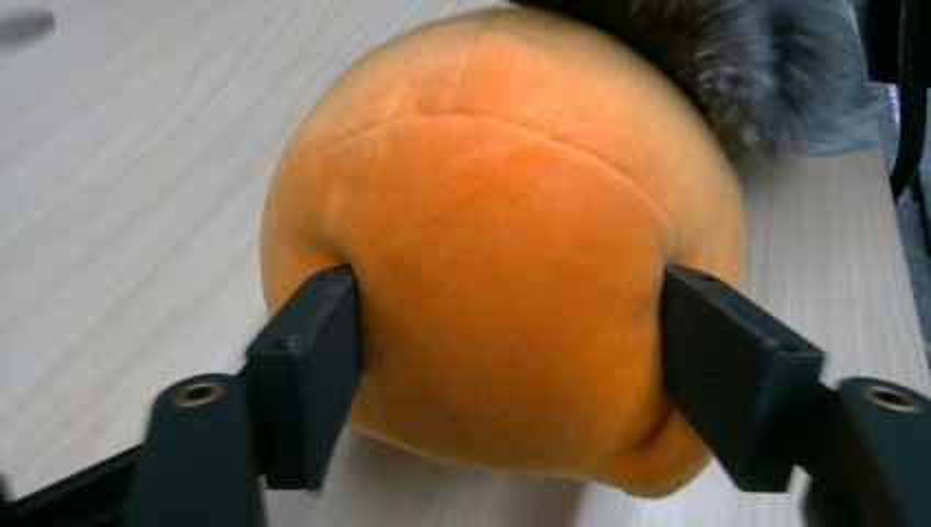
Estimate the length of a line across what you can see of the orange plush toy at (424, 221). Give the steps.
Real size ≈ 8.0 cm
Endpoints: (271, 190), (661, 270)
Apparent size = √((661 - 271)² + (270 - 190)²) = 398 px
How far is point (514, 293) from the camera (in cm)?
8.3
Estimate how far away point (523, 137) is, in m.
0.083
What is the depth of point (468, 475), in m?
0.146
